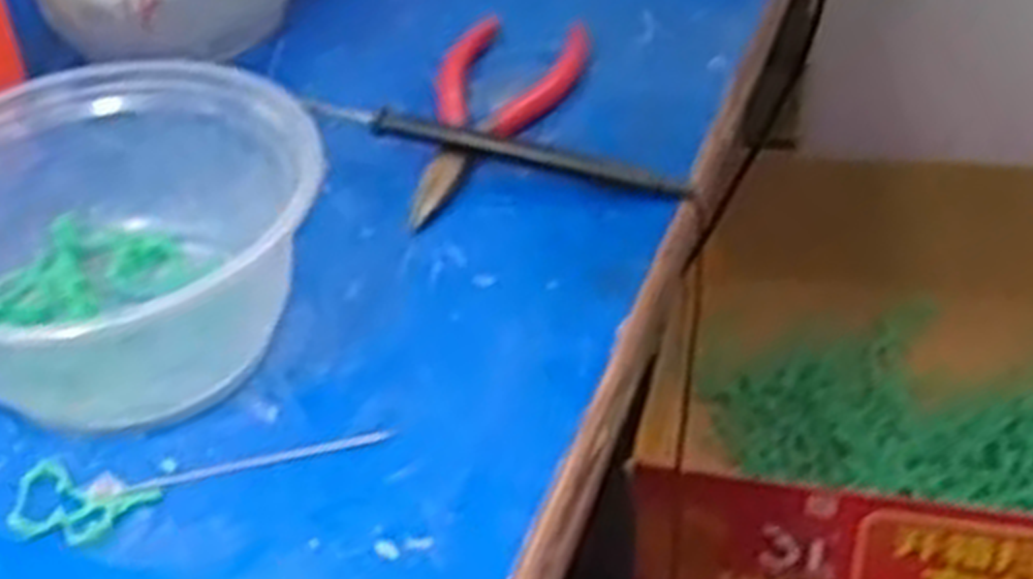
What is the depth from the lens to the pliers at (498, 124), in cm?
52.0
